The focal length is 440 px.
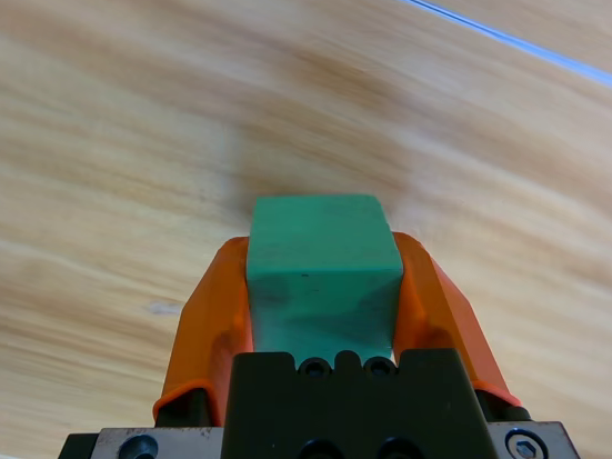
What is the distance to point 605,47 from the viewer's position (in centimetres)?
12.8

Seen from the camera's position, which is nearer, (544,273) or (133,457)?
(133,457)

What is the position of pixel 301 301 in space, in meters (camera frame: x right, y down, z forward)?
(-0.001, 0.019, 0.118)

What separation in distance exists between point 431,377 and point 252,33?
0.103 meters

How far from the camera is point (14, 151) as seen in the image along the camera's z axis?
0.475 feet

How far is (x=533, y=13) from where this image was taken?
4.87 inches

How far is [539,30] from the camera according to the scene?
12.6 centimetres

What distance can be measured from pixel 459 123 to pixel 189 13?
0.291ft

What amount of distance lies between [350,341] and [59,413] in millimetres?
181

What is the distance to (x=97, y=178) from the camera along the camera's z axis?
0.494 ft

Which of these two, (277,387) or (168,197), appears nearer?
(277,387)

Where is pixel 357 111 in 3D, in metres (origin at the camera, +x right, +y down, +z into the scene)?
(0.016, -0.037, 0.138)

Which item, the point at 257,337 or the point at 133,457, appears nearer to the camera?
the point at 133,457

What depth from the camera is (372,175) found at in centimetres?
15.0

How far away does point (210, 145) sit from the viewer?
0.144 meters

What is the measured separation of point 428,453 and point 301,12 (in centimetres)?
11.3

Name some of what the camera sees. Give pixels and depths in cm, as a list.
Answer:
- green cube [322,275]: 11.3 cm

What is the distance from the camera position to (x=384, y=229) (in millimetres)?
126
